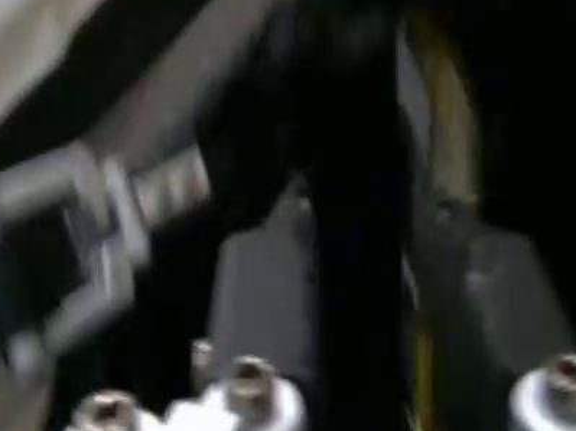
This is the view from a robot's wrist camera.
am i right that the surface at 42,88 is further from camera than the surface at 279,126
Yes
Of the surface at 2,291 and the surface at 85,7, which one is farther from the camera?
From the camera's viewpoint, the farther of the surface at 85,7 and the surface at 2,291 is the surface at 85,7.
Of the two, the surface at 88,68 and the surface at 29,322, which one is farther back?
Between the surface at 29,322 and the surface at 88,68, the one that lies farther from the camera is the surface at 88,68.
From the camera, how far is the surface at 25,26?
As far as I can tell, the surface at 25,26 is 27.1 inches from the camera.
